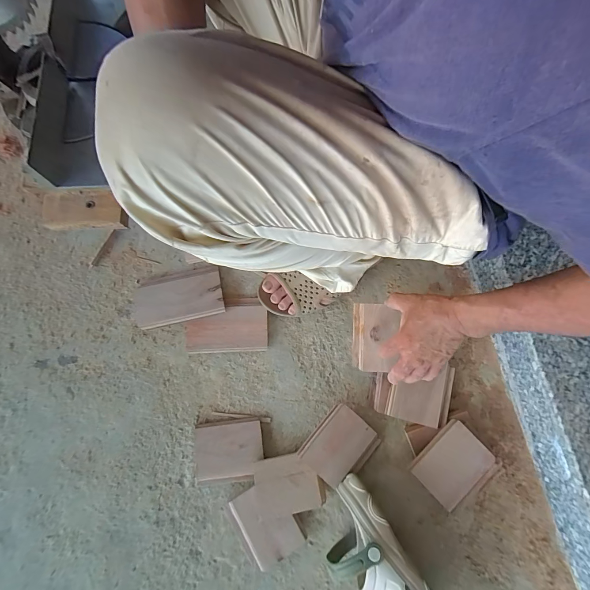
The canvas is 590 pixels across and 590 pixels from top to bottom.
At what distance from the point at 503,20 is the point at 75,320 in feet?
2.35

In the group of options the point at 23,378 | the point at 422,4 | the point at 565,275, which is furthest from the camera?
the point at 23,378

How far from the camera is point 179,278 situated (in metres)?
0.61

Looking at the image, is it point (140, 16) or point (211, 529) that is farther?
point (211, 529)

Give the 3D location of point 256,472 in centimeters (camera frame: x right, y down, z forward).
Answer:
(-6.4, 29.7, 52.7)

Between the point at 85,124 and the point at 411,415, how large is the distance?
0.79 m

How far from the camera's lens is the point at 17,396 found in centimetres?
57.3

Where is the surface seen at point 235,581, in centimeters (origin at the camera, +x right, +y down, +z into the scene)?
(-9.7, 46.3, 50.8)

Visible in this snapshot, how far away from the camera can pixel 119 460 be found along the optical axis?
1.796ft

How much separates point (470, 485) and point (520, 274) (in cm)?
34.6

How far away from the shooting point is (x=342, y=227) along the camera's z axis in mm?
285

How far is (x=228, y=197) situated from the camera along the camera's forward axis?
228 mm

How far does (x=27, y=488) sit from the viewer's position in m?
0.54

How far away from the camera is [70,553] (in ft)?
1.70

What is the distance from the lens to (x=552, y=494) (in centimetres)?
51.4

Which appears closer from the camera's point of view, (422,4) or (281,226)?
(422,4)

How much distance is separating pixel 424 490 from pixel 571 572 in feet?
0.84

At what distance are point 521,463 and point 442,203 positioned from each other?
0.51 meters

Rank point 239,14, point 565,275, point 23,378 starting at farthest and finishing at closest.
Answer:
point 23,378
point 239,14
point 565,275

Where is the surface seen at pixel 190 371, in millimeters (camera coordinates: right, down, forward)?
(-193, 140, 580)

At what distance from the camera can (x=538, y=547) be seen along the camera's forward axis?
0.52 metres

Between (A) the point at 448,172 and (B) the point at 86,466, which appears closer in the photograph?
(A) the point at 448,172

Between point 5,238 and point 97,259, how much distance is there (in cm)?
20.8
